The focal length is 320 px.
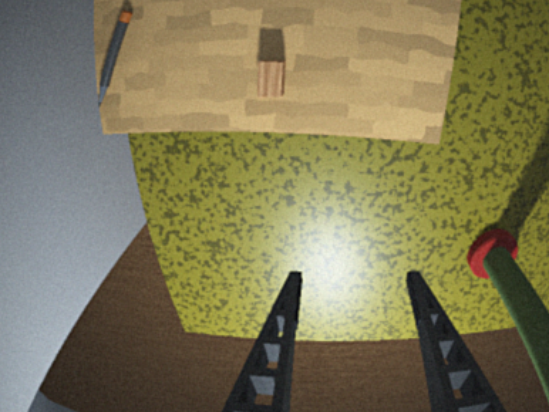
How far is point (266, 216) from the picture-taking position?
447mm

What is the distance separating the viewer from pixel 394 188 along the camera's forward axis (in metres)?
0.40

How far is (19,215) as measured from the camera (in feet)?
1.60

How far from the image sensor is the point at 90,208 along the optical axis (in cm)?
72.3

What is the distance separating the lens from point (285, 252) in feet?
1.55

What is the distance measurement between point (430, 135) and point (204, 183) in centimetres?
30.6

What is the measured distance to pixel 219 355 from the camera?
2135 millimetres

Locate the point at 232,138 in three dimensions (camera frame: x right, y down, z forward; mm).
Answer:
(-55, -85, 397)

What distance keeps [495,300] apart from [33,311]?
0.92m

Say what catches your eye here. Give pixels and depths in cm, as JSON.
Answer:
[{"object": "block", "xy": [270, 78], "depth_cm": 32.4}, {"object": "marker", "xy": [114, 53], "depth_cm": 34.5}]

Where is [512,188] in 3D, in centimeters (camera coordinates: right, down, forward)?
(34.4, -2.8, 37.0)

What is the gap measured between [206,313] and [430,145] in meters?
0.47

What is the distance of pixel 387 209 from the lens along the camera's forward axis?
0.42 m

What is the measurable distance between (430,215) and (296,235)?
0.20m

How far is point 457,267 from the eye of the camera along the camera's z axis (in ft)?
1.48
